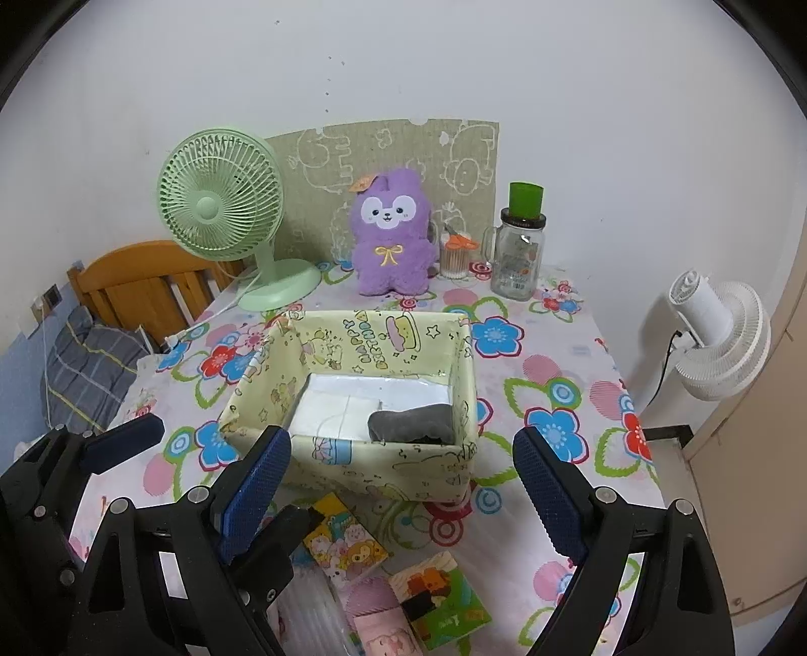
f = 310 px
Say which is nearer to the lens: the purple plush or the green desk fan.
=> The green desk fan, it seems.
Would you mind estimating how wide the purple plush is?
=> Roughly 12.1cm.
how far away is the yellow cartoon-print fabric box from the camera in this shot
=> Around 32.4cm.
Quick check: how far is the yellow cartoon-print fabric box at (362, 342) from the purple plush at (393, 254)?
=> Close to 20.5cm.
